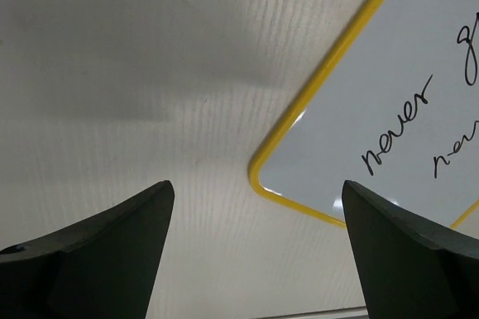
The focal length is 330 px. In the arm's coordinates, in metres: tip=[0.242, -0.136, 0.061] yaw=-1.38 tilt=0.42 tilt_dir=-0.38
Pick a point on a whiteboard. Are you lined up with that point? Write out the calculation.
Whiteboard: at (409, 111)
Going straight down, the gripper lands at: (229, 132)
Gap right in the image ≈ 0.122 m
Gap up in the image ≈ 0.002 m
Image right, in the arm's axes = (cos(yaw), sin(yaw)) = (cos(-1.38), sin(-1.38)) = (0.190, -0.982)
Image up, in the arm's axes = (-sin(yaw), cos(yaw)) = (0.982, 0.190)
Move = gap right × image right + gap up × image up = 0.122 × (0.190, -0.982) + 0.002 × (0.982, 0.190) = (0.025, -0.119) m
Goal = tip + move = (0.242, -0.136) + (0.025, -0.119) = (0.267, -0.255) m
Distance to move = √(0.025² + (-0.119)²) = 0.122 m
Lined up (within 0.02 m)? 0.122 ≥ 0.02, so no
